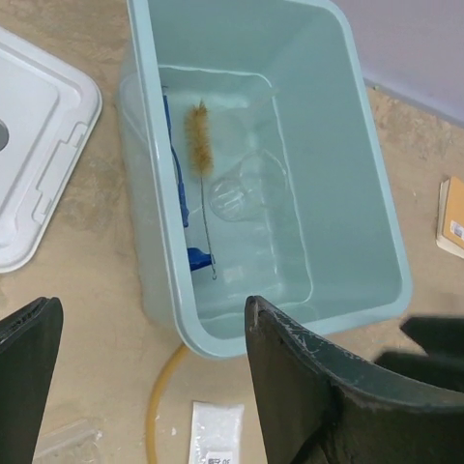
Of the gripper's left or right sides in the wrist camera view, which one lacks the white packet @ x=217, y=420?
(A) left
(B) right
Answer:
(A) left
Compared with the white packet @ x=217, y=420, does the brush @ x=196, y=128 have more room between it and the photo's bottom edge?
(A) no
(B) yes
Answer:
(B) yes
